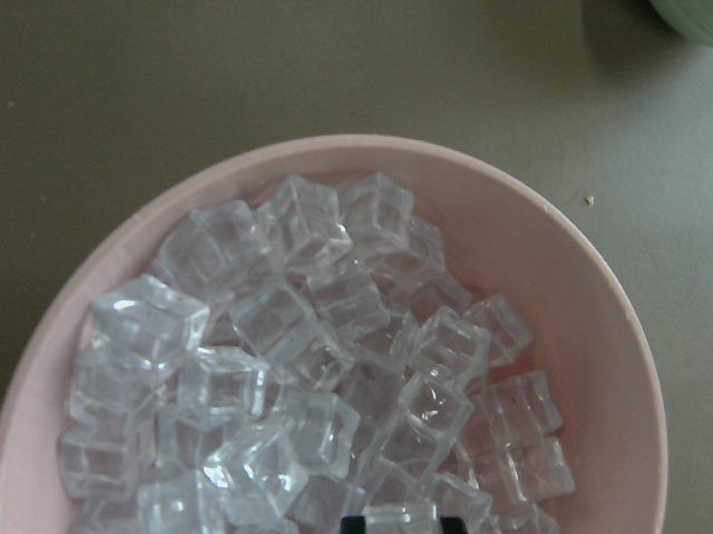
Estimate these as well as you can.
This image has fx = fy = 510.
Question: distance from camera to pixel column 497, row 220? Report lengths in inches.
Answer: Approx. 7.2 in

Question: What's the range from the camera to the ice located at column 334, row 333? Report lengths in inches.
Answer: Approx. 7.7 in

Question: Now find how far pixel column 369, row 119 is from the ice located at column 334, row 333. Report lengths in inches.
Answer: Approx. 4.5 in

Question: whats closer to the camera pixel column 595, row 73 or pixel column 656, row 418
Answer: Pixel column 656, row 418

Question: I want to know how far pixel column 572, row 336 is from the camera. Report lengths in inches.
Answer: Approx. 7.8 in

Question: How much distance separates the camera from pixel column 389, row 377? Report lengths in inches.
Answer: Approx. 8.2 in

